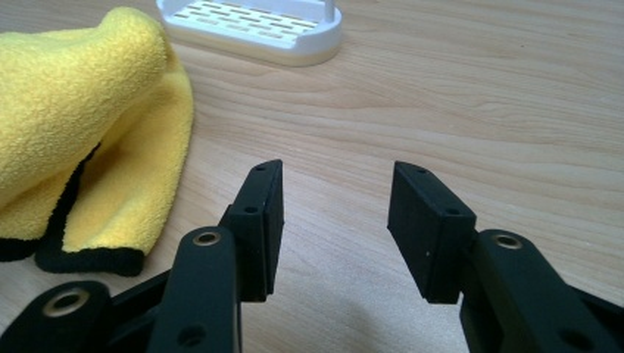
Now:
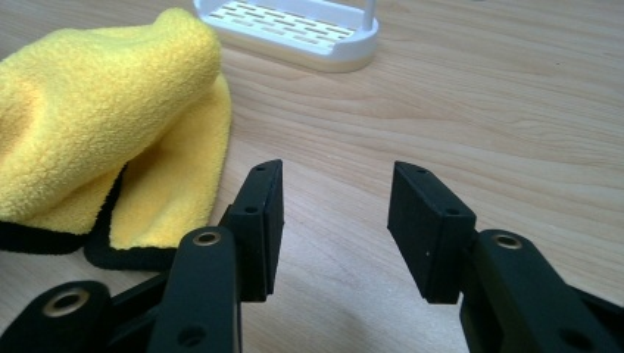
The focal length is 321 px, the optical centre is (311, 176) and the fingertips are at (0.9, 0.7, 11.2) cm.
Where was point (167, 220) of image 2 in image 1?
[120, 220]
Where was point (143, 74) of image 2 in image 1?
[80, 73]
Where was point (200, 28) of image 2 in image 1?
[140, 25]
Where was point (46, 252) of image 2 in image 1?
out of view
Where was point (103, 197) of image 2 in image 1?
[54, 201]
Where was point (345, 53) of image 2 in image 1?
[309, 46]
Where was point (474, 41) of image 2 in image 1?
[440, 28]
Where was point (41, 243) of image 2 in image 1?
out of view
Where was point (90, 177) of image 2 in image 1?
[33, 180]
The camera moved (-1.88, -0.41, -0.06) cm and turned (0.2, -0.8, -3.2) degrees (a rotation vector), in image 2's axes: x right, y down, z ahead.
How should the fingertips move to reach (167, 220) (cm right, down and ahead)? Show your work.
Match in image 1: (120, 220)
Lens distortion: small
Corrected for the turn = (120, 220) rotated by (-0.2, 0.8, 3.2) degrees = (124, 210)
Parallax in x = 124 − 167 = -43 px
Pixels from centre = 124 − 311 = -187 px
Depth = (focal length × move right − pixels from centre × move ahead) ÷ parallax = (321 × (-1.88) − (-187) × (-0.06)) ÷ (-43) = (-603.48 − 11.22) ÷ (-43) = -614.7 ÷ (-43) = 14.3 cm
Right of the camera = (x − centre x) × depth ÷ focal length = (167 − 311) × 14.3 ÷ 321 = -6.4 cm
Down from the camera = (y − centre y) × depth ÷ focal length = (220 − 176) × 14.3 ÷ 321 = 2.0 cm
Offset = (right, down, depth) − fingertips = (-6.4, 2.0, 14.3) − (0.9, 0.7, 11.2) = (-7.3, 1.3, 3.1) cm
Would the fingertips close on that exact spot? no
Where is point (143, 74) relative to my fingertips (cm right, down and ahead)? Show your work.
Match in image 1: (80, 73)
Lens distortion: small
Corrected for the turn = (80, 73) rotated by (-0.2, 0.8, 3.2) degrees = (93, 63)
Parallax in x = 93 − 143 = -50 px
Pixels from centre = 93 − 311 = -218 px
Depth = (focal length × move right − pixels from centre × move ahead) ÷ parallax = (321 × (-1.88) − (-218) × (-0.06)) ÷ (-50) = (-603.48 − 13.08) ÷ (-50) = -616.56 ÷ (-50) = 12.3 cm
Right of the camera = (x − centre x) × depth ÷ focal length = (143 − 311) × 12.3 ÷ 321 = -6.4 cm
Down from the camera = (y − centre y) × depth ÷ focal length = (74 − 176) × 12.3 ÷ 321 = -3.9 cm
Offset = (right, down, depth) − fingertips = (-6.4, -3.9, 12.3) − (0.9, 0.7, 11.2) = (-7.3, -4.6, 1.1) cm
Would the fingertips close on that exact spot? no
